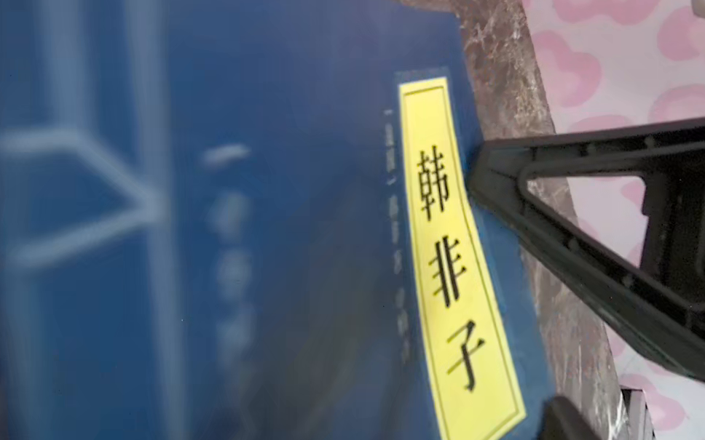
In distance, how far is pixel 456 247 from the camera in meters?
0.161

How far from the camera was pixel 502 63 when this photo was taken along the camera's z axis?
0.245m

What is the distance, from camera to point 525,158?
13.7 cm

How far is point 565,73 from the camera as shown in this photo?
0.350 meters

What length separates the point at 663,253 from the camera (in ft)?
0.437

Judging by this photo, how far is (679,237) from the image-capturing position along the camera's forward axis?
0.130 m

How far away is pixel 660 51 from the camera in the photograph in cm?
30.9

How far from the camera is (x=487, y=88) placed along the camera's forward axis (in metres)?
0.226

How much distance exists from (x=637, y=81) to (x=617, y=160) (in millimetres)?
252

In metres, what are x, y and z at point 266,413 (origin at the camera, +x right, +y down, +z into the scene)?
(-0.016, 0.036, 0.108)

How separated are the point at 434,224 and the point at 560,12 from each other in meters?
0.259

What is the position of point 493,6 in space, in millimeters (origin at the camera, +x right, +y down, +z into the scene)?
(76, -107, 243)

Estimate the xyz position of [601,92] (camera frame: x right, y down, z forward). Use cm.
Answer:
(18.9, -9.0, 34.3)

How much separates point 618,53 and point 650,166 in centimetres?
24.0

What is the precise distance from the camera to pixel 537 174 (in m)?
0.136
